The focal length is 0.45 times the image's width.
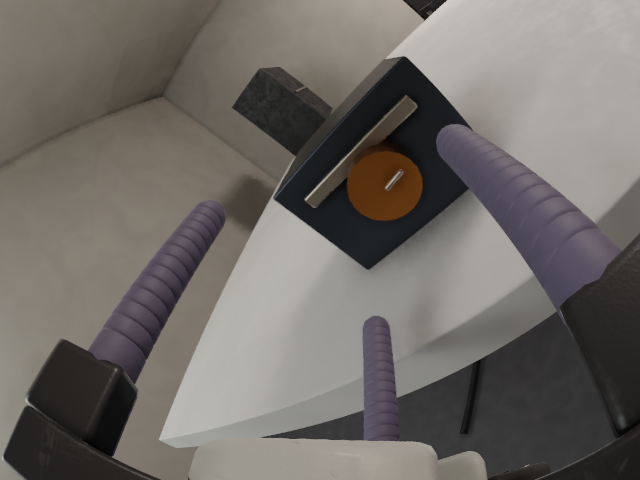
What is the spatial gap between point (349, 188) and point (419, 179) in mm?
48

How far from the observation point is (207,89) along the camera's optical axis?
10.407 feet

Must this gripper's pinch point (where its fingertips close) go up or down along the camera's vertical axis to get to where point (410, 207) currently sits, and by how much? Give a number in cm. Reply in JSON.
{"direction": "up", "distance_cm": 2.0}

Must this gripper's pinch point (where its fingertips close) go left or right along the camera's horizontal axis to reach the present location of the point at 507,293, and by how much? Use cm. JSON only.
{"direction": "right", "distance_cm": 8.7}

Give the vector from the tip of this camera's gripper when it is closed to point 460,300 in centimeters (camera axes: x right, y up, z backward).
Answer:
(7.1, -3.9, -1.4)

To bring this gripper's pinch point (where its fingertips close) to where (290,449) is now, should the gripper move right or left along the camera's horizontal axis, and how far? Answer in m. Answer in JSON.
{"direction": "left", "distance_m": 0.017}

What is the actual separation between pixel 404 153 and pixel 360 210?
50 mm

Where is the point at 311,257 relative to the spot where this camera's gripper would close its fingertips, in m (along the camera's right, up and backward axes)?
(-0.025, -0.028, -0.276)

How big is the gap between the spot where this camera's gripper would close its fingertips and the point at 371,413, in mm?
88

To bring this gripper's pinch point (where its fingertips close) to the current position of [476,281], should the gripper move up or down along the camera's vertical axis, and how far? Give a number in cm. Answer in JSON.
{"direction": "down", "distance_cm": 2.8}

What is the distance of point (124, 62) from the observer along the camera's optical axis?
6.412 ft

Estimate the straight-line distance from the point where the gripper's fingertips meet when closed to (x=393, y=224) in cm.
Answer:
10.5

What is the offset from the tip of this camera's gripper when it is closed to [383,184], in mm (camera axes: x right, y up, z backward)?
(30, 34, -47)

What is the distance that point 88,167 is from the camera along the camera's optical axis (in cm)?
184.7

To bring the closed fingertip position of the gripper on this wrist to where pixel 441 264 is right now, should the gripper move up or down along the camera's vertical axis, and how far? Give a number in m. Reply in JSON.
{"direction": "down", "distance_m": 0.020}

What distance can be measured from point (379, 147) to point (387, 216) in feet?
0.162

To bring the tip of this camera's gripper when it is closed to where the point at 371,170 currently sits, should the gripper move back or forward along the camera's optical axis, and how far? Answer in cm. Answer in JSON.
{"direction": "forward", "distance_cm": 4.3}

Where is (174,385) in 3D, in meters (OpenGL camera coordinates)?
(-0.883, -0.883, -1.441)

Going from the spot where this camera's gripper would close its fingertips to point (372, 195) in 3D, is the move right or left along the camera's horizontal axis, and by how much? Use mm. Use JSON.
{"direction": "right", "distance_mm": 23}

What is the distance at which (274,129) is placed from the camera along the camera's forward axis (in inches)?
85.79
